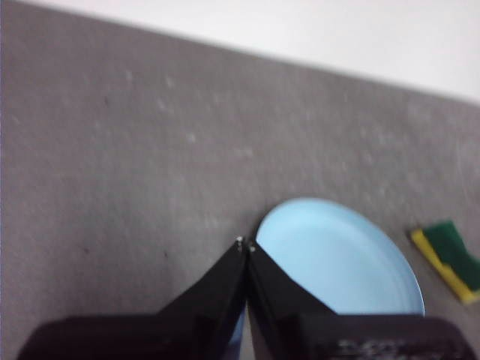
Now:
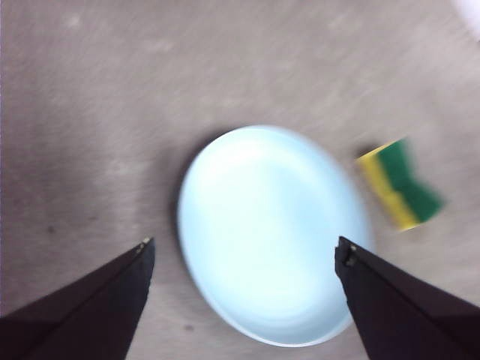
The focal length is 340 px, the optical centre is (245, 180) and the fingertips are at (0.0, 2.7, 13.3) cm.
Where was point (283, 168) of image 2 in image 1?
[336, 233]
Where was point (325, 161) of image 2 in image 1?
[376, 230]
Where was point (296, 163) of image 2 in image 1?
[349, 231]
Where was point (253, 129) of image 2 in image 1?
[311, 201]
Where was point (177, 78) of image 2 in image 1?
[256, 171]
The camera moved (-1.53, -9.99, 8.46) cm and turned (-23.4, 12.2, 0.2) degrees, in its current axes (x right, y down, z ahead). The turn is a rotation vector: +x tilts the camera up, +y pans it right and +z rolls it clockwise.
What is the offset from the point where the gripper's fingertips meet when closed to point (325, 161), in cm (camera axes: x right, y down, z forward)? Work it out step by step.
Same point in image 1: (376, 230)
Lens distortion: small
Without the rotation = (376, 230) rotated by (23.4, -12.2, -0.2) degrees = (299, 89)
Disparity in y = 89 - 161 = -72 px
Pixels from centre = 89 - 180 = -91 px
Depth = (focal length × move down - pixels from centre × move ahead) / disparity = (340 × (-9.99) - (-91) × 8.46) / (-72) = (-3396.6 - (-769.86)) / (-72) = -2626.74 / (-72) = 36.5 cm
Right of the camera = (x - centre x) × depth / focal length = (325 - 245) × 36.5 / 340 = 8.6 cm
Down from the camera = (y - centre y) × depth / focal length = (161 - 180) × 36.5 / 340 = -2.0 cm
Offset = (right, down, depth) - fingertips = (8.6, -2.0, 36.5) - (0.0, 2.7, 13.3) = (8.6, -4.7, 23.2) cm
Would closing now pinch that exact spot? no
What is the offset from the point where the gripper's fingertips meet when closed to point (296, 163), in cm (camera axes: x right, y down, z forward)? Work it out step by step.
Same point in image 1: (349, 231)
Lens distortion: small
Without the rotation = (349, 231) rotated by (23.4, -12.2, -0.2) degrees = (274, 90)
Disparity in y = 90 - 163 = -73 px
Pixels from centre = 90 - 180 = -90 px
Depth = (focal length × move down - pixels from centre × move ahead) / disparity = (340 × (-9.99) - (-90) × 8.46) / (-73) = (-3396.6 - (-761.4)) / (-73) = -2635.2 / (-73) = 36.1 cm
Right of the camera = (x - centre x) × depth / focal length = (296 - 245) × 36.1 / 340 = 5.4 cm
Down from the camera = (y - centre y) × depth / focal length = (163 - 180) × 36.1 / 340 = -1.8 cm
Offset = (right, down, depth) - fingertips = (5.4, -1.8, 36.1) - (0.0, 2.7, 13.3) = (5.4, -4.5, 22.8) cm
Would closing now pinch that exact spot? no
